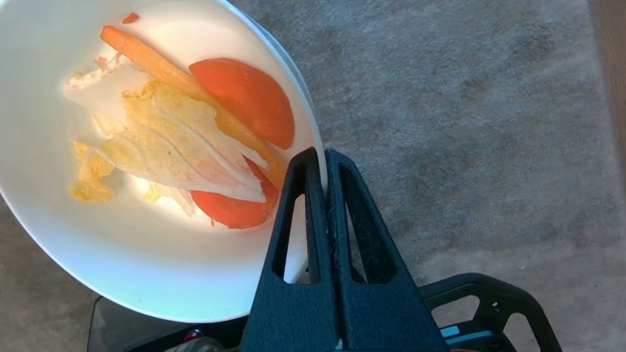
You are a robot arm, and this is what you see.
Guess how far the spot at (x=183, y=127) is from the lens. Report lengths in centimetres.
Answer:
about 14.3 cm
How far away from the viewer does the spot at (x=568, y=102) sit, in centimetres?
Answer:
about 72.6 cm
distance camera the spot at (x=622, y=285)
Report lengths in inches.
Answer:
about 30.9 in
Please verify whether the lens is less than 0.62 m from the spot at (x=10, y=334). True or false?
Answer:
false
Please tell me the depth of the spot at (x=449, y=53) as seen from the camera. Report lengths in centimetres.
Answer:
about 72.7 cm
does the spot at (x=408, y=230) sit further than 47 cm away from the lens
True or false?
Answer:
true
